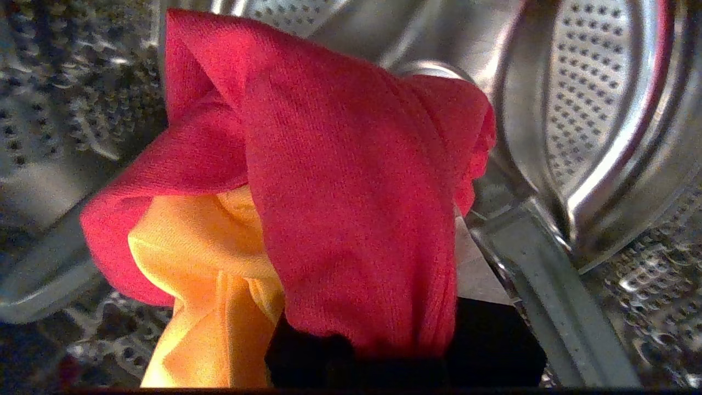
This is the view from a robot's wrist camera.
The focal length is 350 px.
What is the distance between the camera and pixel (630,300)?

38.8 cm.

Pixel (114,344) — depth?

38.8 cm.

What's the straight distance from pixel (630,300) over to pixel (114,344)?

57.4 cm.

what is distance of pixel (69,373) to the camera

36.4 cm.

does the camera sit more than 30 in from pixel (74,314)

No.

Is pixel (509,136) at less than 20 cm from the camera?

No.

